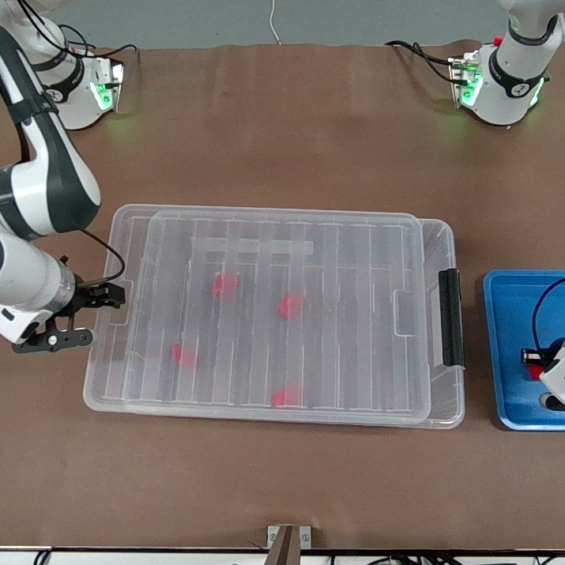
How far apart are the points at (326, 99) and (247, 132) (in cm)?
22.0
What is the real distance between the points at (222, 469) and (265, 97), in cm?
89.6
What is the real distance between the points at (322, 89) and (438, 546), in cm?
106.1
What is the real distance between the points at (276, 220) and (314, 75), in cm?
54.7
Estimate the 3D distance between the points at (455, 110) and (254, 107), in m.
0.504
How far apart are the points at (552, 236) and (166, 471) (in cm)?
97.6
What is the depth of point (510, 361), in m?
1.077
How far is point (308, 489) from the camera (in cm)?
99.8
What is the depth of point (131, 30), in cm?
249.7
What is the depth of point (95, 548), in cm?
97.4
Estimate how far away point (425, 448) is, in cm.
102.1
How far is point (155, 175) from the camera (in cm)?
125.7
